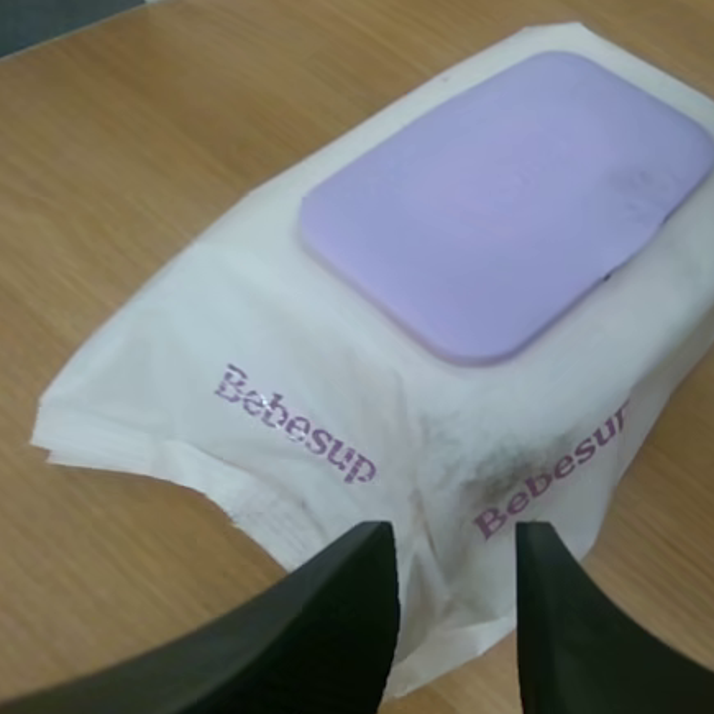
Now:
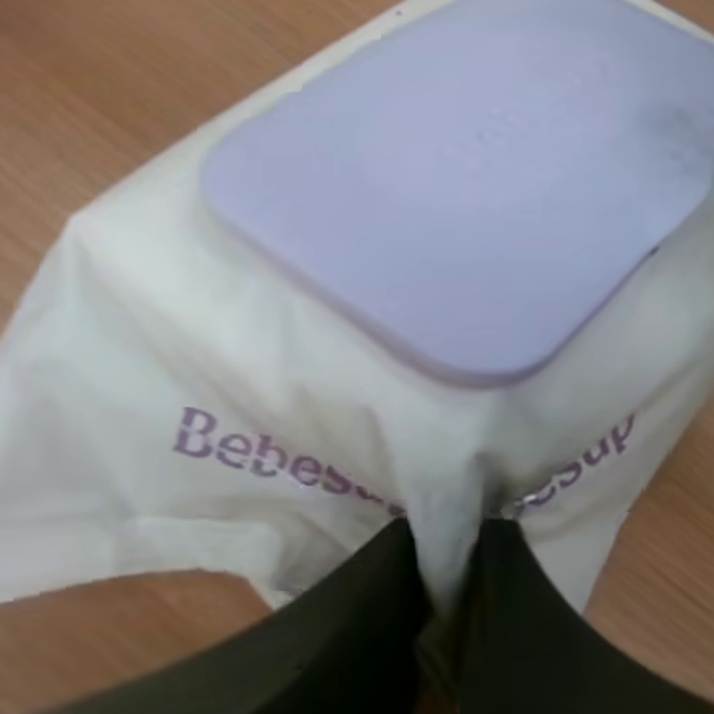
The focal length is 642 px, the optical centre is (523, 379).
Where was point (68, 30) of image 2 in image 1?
[189, 91]
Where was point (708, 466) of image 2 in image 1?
[695, 443]
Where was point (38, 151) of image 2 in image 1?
[168, 188]
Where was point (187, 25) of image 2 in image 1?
[278, 81]
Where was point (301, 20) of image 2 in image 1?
[367, 72]
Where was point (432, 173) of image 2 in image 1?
[461, 209]
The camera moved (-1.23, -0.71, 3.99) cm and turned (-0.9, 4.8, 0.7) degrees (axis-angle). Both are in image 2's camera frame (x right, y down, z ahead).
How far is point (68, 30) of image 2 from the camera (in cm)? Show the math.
Match in image 1: (189, 91)
Lens distortion: small
Without the rotation = (189, 91) rotated by (0.9, -4.8, -0.7) degrees = (111, 69)
Parallax in x = 111 − 68 = 43 px
Pixels from centre = 111 − 523 = -412 px
Depth = (focal length × move right − pixels from centre × move ahead) / parallax = (642 × (-1.23) − (-412) × 3.99) / 43 = (-789.66 − (-1643.88)) / 43 = 854.22 / 43 = 19.9 cm
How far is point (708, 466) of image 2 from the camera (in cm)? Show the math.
Match in image 1: (695, 443)
Lens distortion: small
Without the rotation = (695, 443) rotated by (0.9, -4.8, -0.7) degrees = (639, 430)
Parallax in x = 639 − 708 = -69 px
Pixels from centre = 639 − 523 = 116 px
Depth = (focal length × move right − pixels from centre × move ahead) / parallax = (642 × (-1.23) − 116 × 3.99) / (-69) = (-789.66 − 462.84) / (-69) = -1252.5 / (-69) = 18.2 cm
